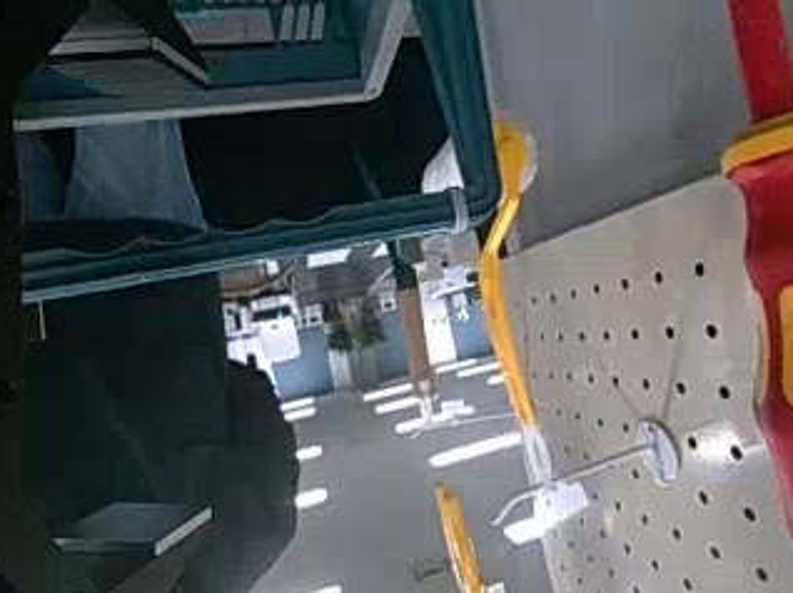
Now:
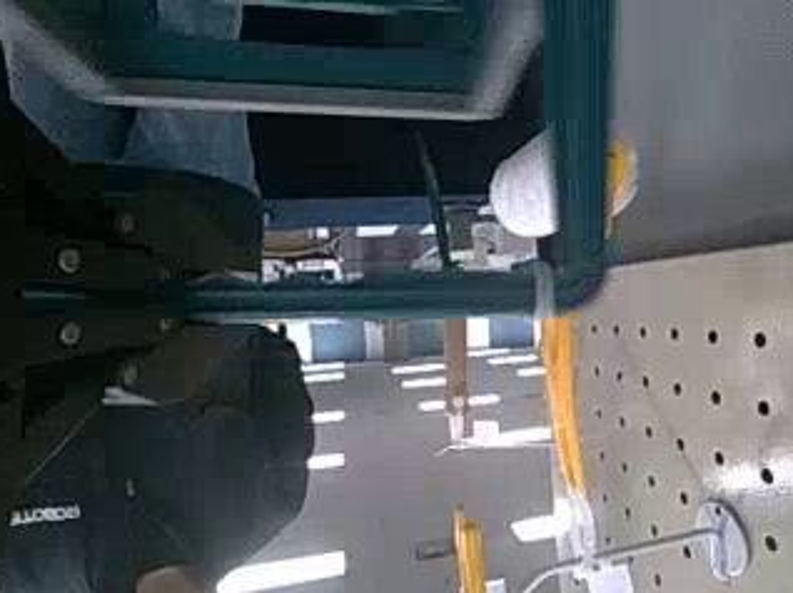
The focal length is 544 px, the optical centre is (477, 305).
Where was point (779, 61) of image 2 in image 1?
[644, 51]
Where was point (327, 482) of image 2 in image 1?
[316, 515]
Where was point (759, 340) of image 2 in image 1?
[657, 277]
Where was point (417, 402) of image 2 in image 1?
[393, 425]
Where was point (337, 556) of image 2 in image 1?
[334, 592]
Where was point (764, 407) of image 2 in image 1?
[670, 332]
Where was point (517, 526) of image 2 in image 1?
[510, 530]
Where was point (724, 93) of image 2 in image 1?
[608, 82]
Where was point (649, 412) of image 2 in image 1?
[588, 361]
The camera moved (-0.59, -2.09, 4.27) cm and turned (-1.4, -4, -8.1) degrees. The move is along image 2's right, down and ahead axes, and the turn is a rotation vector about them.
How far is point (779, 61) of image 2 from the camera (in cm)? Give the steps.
Match in image 1: (644, 51)
Lens distortion: small
Without the rotation = (644, 51) rotated by (1.4, 4, 8.1) degrees = (725, 57)
Shift in x = 725 − 779 = -54 px
Pixels from centre = 725 − 477 = 248 px
Depth = (focal length × move right − pixels from centre × move ahead) / shift = (544 × (-0.59) − 248 × 4.27) / (-54) = (-320.96 − 1058.96) / (-54) = -1379.92 / (-54) = 25.6 cm
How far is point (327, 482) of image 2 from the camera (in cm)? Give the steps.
Match in image 1: (316, 515)
Lens distortion: small
Without the rotation = (316, 515) rotated by (1.4, 4, 8.1) degrees = (332, 475)
Shift in y = 475 − 482 = -7 px, too small to triangulate
Depth by eye ≈ 387.4 cm
